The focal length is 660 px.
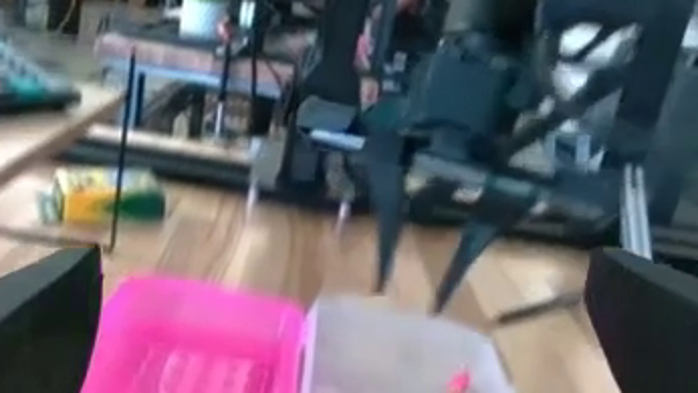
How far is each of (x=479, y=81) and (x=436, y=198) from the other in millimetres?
385

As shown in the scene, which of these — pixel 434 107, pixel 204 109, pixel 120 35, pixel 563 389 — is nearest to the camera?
pixel 434 107

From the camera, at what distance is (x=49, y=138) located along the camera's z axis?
37.2cm

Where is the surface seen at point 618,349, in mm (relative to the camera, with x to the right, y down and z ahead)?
(41, 23, 104)

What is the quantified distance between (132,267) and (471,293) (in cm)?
30.0

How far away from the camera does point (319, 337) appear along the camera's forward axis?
0.46 metres

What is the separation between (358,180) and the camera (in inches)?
29.72

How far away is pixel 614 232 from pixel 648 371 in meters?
0.72

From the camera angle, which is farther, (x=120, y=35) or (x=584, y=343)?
(x=120, y=35)

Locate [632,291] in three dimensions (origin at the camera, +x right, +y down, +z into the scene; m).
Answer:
(0.042, 0.014, 0.100)

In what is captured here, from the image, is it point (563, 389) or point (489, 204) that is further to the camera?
point (563, 389)

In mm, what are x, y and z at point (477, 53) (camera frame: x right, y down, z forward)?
(73, -83, 381)

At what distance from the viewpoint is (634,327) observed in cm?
10.0

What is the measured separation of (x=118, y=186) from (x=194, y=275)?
0.14 metres

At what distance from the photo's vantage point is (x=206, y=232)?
1.982 ft

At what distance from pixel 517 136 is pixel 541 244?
0.40 m

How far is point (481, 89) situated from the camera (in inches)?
14.86

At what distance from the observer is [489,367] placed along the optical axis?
45.1 centimetres

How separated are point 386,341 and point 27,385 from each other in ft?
1.35

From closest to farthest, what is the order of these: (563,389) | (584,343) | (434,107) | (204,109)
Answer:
(434,107), (563,389), (584,343), (204,109)

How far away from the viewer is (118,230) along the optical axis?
1.892 ft

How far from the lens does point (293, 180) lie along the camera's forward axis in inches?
29.39

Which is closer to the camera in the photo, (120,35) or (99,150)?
(99,150)
